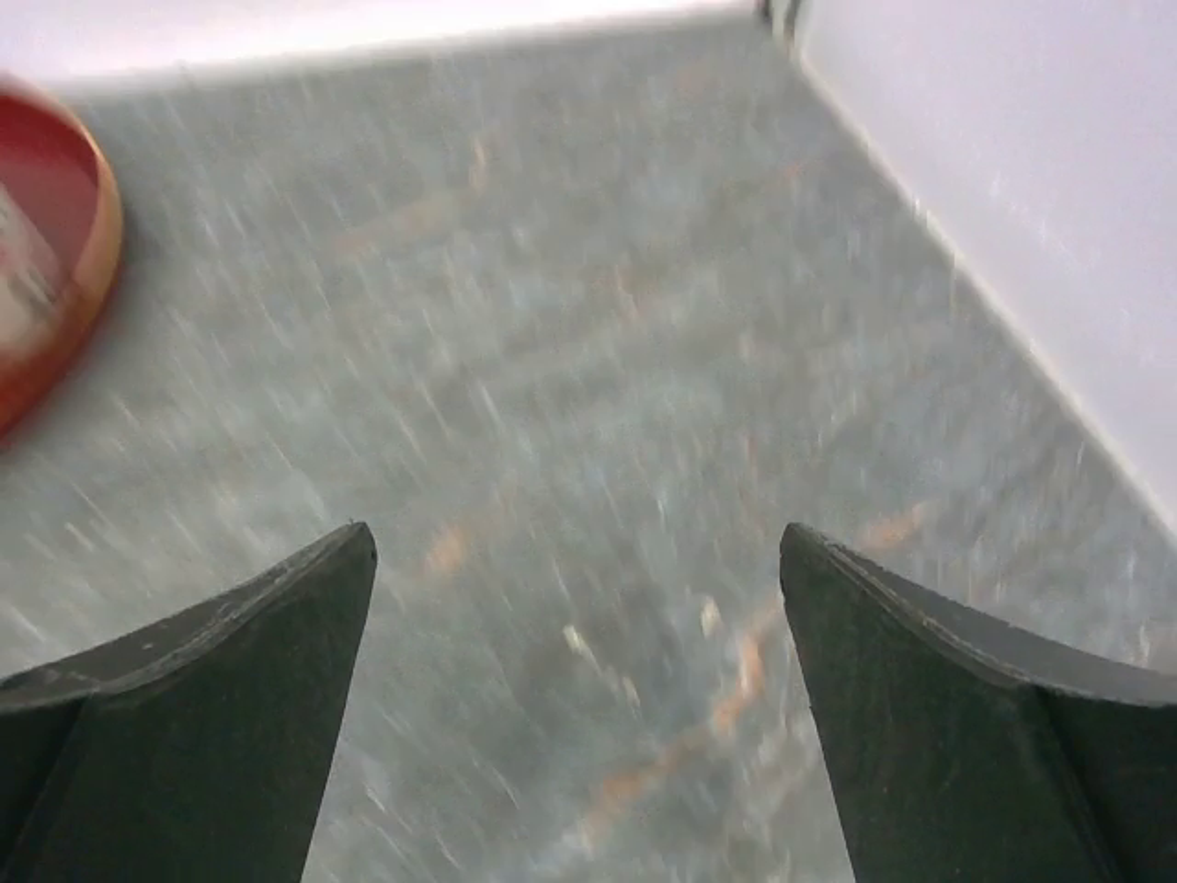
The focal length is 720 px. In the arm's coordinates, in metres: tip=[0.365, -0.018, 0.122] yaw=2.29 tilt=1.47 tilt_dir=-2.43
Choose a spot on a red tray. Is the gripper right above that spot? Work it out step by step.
Red tray: pixel (56, 276)
Where the gripper would land: (571, 690)
Gap right in the picture ≈ -0.219 m
Gap up in the picture ≈ 0.165 m
Picture right, in the arm's axes = (cos(yaw), sin(yaw)) = (cos(2.29), sin(2.29)) = (-0.659, 0.752)
Picture up, in the arm's axes = (-sin(yaw), cos(yaw)) = (-0.752, -0.659)
Move = gap right × picture right + gap up × picture up = -0.219 × (-0.659, 0.752) + 0.165 × (-0.752, -0.659) = (0.020, -0.273) m
Target = tip + move = (0.365, -0.018) + (0.020, -0.273) = (0.385, -0.291) m
Length of the move = √(0.020² + (-0.273)²) = 0.274 m
Lined up (within 0.02 m)? 0.274 ≥ 0.02, so no
